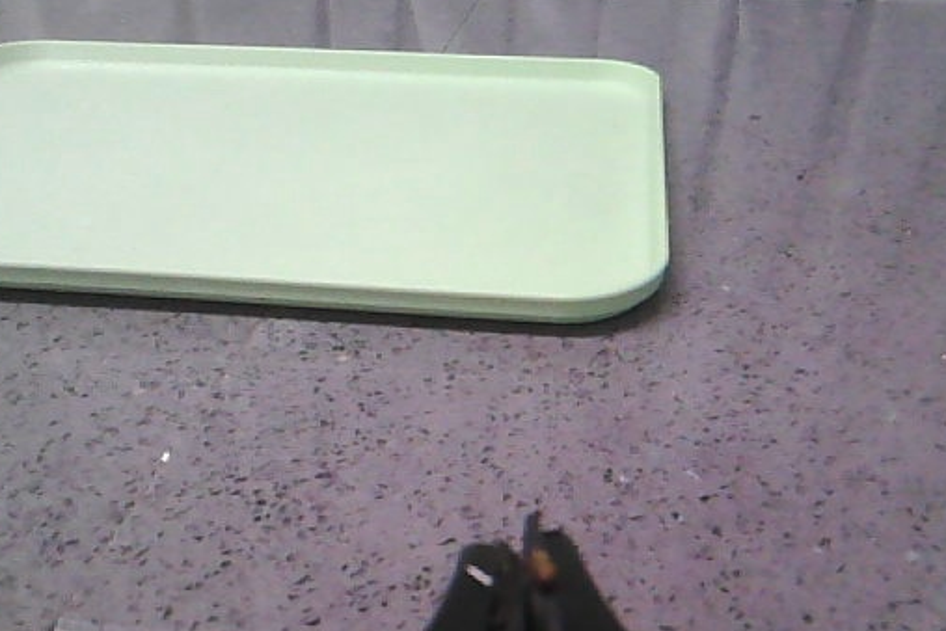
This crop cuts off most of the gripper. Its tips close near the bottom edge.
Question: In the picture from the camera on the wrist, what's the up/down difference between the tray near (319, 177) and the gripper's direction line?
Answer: up 8 mm

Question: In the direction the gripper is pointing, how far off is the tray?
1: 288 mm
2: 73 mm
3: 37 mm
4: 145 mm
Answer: 1

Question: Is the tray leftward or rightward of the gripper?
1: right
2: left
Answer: 2

